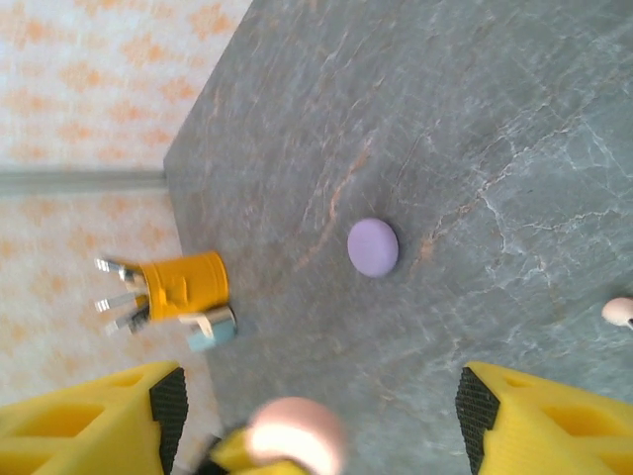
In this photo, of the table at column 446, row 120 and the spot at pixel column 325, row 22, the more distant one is the spot at pixel column 325, row 22.
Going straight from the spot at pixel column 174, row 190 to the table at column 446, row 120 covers 0.592 m.
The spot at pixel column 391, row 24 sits 0.302 m from the camera.
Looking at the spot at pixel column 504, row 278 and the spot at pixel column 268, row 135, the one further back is the spot at pixel column 268, row 135.
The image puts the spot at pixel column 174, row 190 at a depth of 0.737 m.
